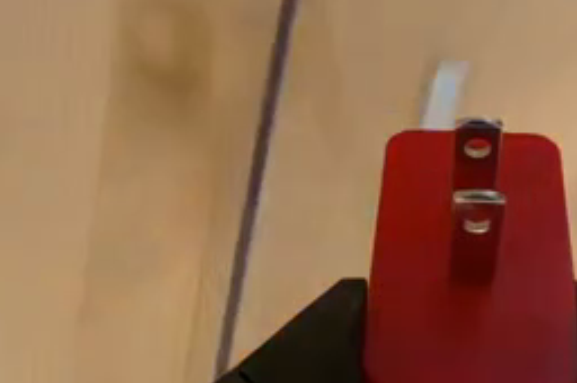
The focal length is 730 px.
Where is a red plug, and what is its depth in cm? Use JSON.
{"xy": [469, 343], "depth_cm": 8.9}
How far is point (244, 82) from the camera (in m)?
0.198
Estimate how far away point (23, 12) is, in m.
0.174
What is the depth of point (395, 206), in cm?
10.4
